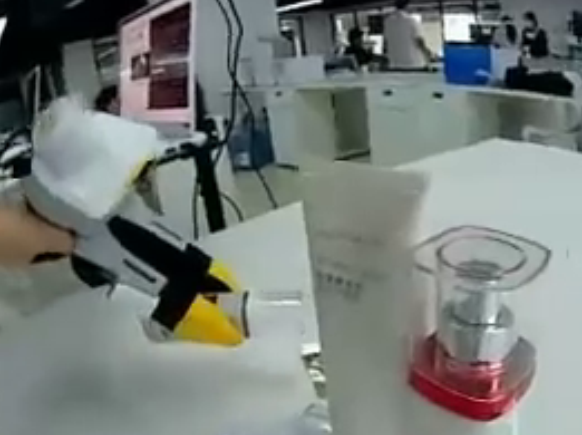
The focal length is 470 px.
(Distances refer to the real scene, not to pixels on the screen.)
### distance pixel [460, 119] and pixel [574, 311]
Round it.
Approximately 236 cm.

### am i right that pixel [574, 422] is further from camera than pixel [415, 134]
No.

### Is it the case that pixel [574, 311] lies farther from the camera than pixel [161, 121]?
No.

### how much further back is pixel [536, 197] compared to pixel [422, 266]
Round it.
Approximately 52 cm.

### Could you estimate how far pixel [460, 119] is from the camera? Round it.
Approximately 253 cm.

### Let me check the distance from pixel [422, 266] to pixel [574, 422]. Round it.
Approximately 21 cm.

